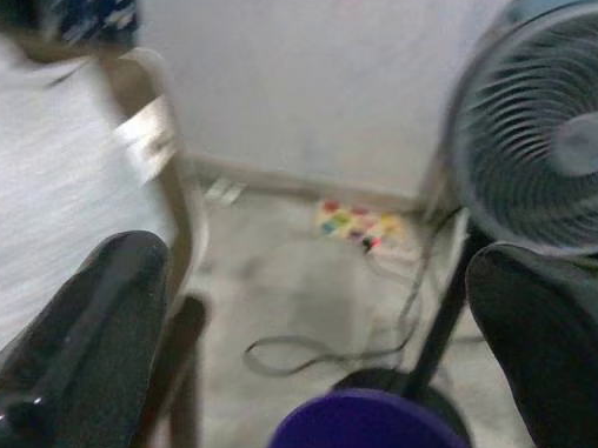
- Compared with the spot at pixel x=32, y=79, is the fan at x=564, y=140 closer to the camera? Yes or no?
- no
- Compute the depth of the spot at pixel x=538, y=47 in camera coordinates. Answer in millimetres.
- 462 millimetres
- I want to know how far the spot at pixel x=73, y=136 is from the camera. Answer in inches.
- 9.6 inches
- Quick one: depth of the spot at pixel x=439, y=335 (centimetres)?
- 78.8 centimetres
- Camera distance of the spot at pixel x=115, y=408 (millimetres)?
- 73 millimetres
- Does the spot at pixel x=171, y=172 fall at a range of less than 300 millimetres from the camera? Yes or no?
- no
